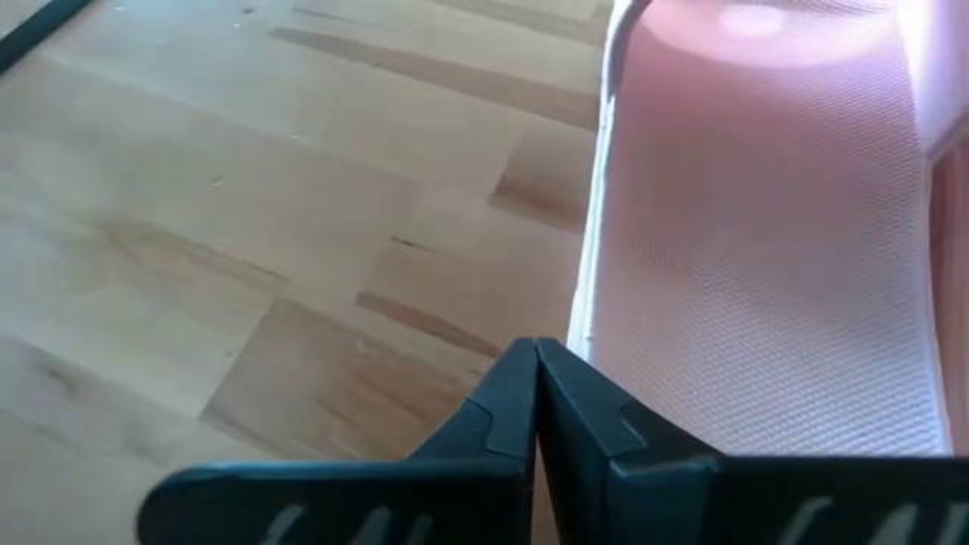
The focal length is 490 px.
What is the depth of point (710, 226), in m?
0.15
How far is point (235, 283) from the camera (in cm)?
14.7
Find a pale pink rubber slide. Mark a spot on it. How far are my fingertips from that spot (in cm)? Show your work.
Where the fingertips would meet: at (541, 358), depth ≈ 10.9 cm
Pale pink rubber slide: at (785, 103), depth ≈ 17.2 cm
Forward = object depth − fingertip depth = 17.2 − 10.9 = 6.3 cm
Right of the fingertips ≈ 9.2 cm
Down from the fingertips ≈ -7.9 cm
Distance = √(forward² + right² + down²) = √(6.3² + 9.2² + (-7.9)²) = 13.7 cm
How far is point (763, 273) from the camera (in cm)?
14.5
